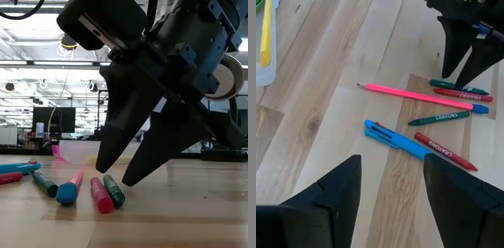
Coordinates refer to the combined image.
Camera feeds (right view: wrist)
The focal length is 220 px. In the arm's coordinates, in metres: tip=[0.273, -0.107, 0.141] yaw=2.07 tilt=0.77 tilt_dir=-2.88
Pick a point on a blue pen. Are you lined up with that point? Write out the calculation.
Blue pen: at (394, 140)
Going straight down, the gripper lands at: (353, 194)
Offset right in the image ~ 0.045 m
Offset up in the image ~ 0.062 m
Image right, in the arm's axes = (cos(yaw), sin(yaw)) = (cos(2.07), sin(2.07)) = (-0.479, 0.878)
Image up, in the arm's axes = (-sin(yaw), cos(yaw)) = (-0.878, -0.479)
Move = offset right * image right + offset up * image up = 0.045 * (-0.479, 0.878) + 0.062 * (-0.878, -0.479) = (-0.076, 0.010) m
New position = tip + move = (0.273, -0.107) + (-0.076, 0.010) = (0.197, -0.097) m
Length of the move = sqrt((-0.076)**2 + 0.010**2) = 0.077 m
Lined up (within 0.02 m)? 0.077 >= 0.02, so no
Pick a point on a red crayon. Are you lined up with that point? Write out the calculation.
Red crayon: at (445, 151)
Going straight down, the gripper lands at: (353, 194)
Offset right in the image ~ 0.111 m
Offset up in the image ~ 0.053 m
Image right, in the arm's axes = (cos(yaw), sin(yaw)) = (cos(2.07), sin(2.07)) = (-0.479, 0.878)
Image up, in the arm's axes = (-sin(yaw), cos(yaw)) = (-0.878, -0.479)
Move = offset right * image right + offset up * image up = 0.111 * (-0.479, 0.878) + 0.053 * (-0.878, -0.479) = (-0.100, 0.072) m
New position = tip + move = (0.273, -0.107) + (-0.100, 0.072) = (0.173, -0.035) m
Length of the move = sqrt((-0.100)**2 + 0.072**2) = 0.123 m
Lined up (within 0.02 m)? 0.123 >= 0.02, so no
